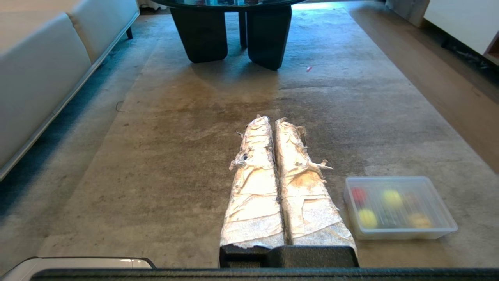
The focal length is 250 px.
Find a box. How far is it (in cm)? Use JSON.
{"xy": [397, 209], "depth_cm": 79.5}
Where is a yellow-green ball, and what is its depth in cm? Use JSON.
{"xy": [368, 219], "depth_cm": 74.8}
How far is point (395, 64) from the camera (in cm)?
146.1
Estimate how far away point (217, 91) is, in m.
1.313
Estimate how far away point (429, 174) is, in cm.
89.7
